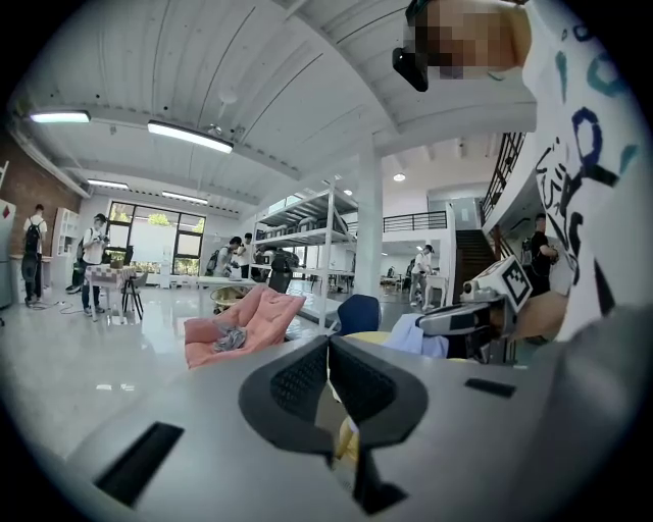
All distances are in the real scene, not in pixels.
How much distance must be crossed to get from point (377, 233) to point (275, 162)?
7.185ft

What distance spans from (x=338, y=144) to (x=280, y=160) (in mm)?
1111

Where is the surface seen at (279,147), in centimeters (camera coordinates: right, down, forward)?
(-71.8, -179.2, 212.1)

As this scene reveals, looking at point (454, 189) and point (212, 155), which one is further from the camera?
point (454, 189)

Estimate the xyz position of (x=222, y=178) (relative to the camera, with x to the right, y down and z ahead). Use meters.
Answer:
(-2.353, -1.857, 2.995)

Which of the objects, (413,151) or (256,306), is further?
(413,151)

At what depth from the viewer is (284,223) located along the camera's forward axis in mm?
2755

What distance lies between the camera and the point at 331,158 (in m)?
2.26

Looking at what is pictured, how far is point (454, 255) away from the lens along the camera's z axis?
2.46 meters

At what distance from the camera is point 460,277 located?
240.1 centimetres

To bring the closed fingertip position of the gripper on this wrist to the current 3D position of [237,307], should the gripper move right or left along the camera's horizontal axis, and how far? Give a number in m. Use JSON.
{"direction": "left", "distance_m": 0.724}

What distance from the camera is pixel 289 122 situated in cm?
163.1

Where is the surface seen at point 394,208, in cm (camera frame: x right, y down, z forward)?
(355.2, -250.3, 715.4)

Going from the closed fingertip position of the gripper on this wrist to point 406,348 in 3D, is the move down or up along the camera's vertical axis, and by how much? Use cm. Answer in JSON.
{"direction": "down", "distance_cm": 6.2}

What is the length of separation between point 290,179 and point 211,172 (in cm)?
179.5

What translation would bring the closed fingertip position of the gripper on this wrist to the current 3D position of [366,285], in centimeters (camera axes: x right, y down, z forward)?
(46.2, 25.1, 151.9)

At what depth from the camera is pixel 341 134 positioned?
1807mm

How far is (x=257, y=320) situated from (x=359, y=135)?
253.3cm

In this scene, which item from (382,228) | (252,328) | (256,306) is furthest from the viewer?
(382,228)

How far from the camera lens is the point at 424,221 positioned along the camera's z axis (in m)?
6.29

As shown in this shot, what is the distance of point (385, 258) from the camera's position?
7924 millimetres

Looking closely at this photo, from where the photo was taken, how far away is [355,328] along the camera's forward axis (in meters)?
1.39

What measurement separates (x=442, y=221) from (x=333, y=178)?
6.94 meters

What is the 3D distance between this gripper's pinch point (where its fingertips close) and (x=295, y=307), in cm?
85.3

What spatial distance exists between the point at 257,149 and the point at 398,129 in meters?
2.15

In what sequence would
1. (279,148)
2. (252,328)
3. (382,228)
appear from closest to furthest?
(252,328) < (382,228) < (279,148)

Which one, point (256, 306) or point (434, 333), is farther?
point (256, 306)
